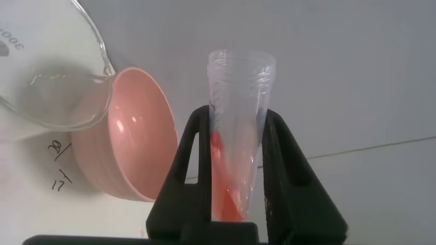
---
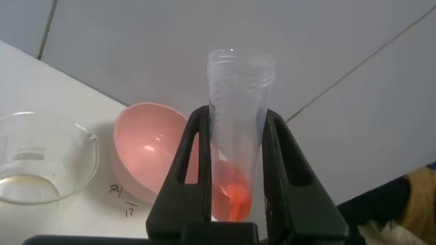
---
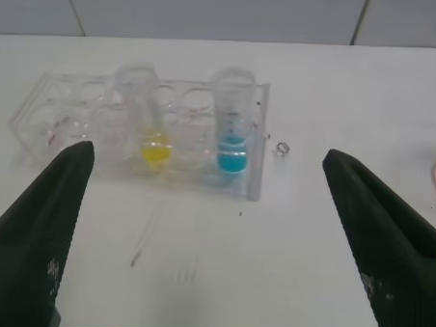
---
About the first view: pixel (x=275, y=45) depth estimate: 12 inches.
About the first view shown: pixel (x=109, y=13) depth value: 11 inches.
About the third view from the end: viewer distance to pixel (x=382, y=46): 12 inches.
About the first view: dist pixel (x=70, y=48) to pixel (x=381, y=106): 18 inches.
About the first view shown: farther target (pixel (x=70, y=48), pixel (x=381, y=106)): Pixel (x=381, y=106).
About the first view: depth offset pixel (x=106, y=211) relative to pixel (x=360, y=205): -9 inches.
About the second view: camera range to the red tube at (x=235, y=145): 5 inches.
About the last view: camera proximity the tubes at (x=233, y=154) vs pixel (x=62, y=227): Pixel (x=62, y=227).
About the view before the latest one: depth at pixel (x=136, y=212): 11 inches.
